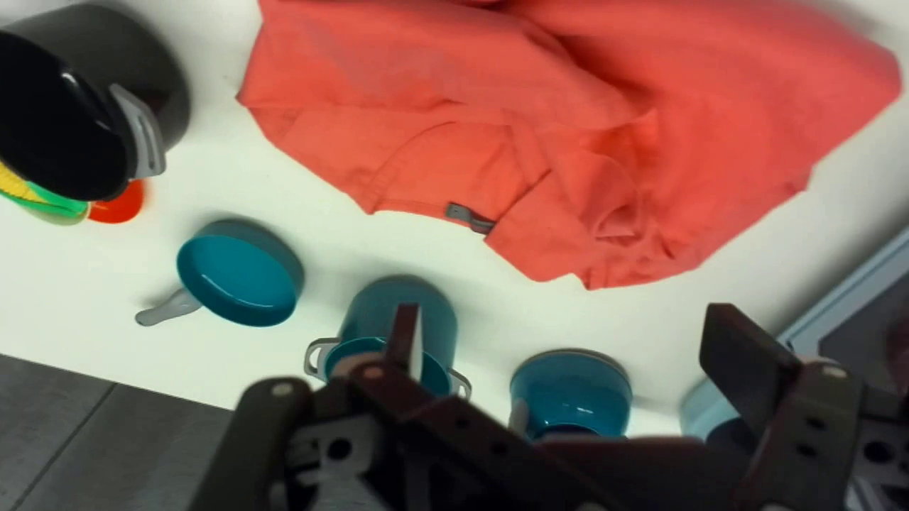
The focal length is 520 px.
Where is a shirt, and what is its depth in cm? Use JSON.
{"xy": [539, 134], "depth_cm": 35.5}
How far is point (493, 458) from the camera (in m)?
0.08
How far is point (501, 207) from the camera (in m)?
0.42
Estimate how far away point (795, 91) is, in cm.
29.7
